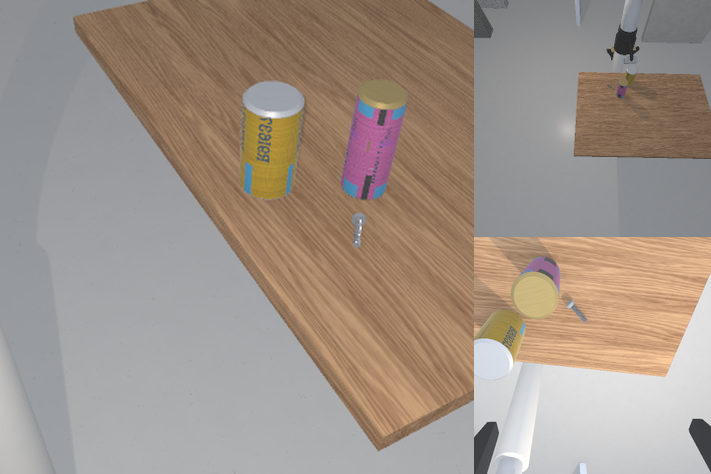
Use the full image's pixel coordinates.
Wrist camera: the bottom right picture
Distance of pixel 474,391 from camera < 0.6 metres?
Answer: nope
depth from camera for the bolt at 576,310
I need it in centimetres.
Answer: 38.1 centimetres or so.
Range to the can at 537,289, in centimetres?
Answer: Somewhere near 23.6 centimetres.
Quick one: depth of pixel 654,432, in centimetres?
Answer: It's 172.3 centimetres away.
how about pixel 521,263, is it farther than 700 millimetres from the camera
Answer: nope
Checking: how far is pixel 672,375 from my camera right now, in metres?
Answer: Its depth is about 1.462 metres.
